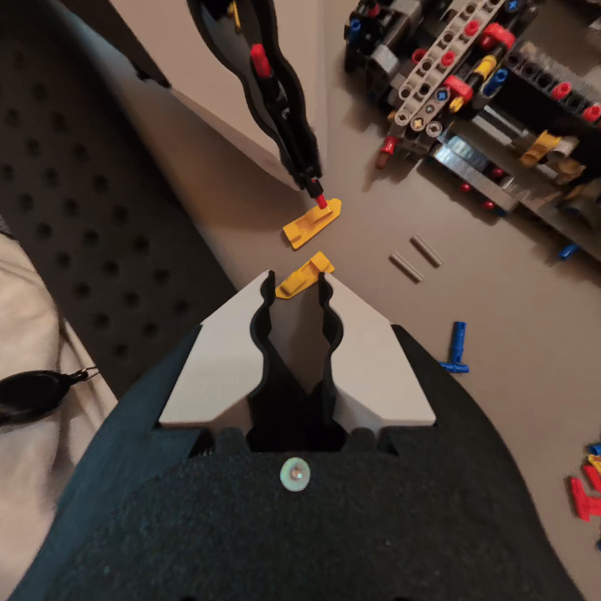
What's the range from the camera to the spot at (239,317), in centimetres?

9.8 centimetres

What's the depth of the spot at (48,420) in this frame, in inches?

5.8 inches

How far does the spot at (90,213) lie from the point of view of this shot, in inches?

5.7 inches

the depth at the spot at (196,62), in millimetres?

87 millimetres

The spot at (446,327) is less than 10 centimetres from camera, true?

no

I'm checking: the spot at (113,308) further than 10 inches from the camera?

no

